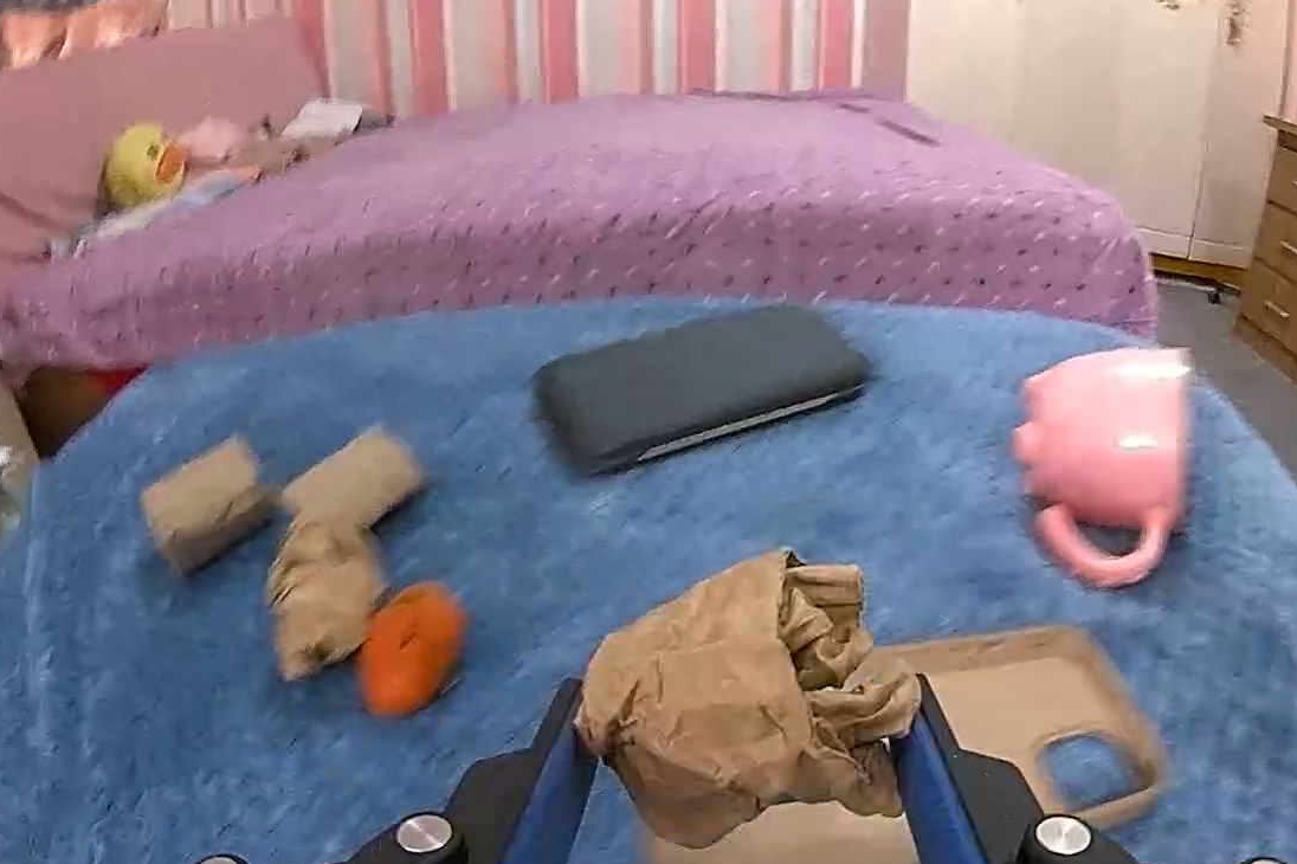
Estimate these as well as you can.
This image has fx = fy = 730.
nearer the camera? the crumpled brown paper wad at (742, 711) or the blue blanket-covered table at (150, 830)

The crumpled brown paper wad.

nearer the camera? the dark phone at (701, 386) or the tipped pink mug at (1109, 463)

The tipped pink mug.

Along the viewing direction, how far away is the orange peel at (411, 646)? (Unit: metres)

Approx. 0.205 m.

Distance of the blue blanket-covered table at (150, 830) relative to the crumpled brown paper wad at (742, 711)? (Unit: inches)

Approx. 8.1 in.

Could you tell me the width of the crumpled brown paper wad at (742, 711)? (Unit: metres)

Approx. 0.052 m.

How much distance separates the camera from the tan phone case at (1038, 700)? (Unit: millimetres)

Approx. 210 mm.

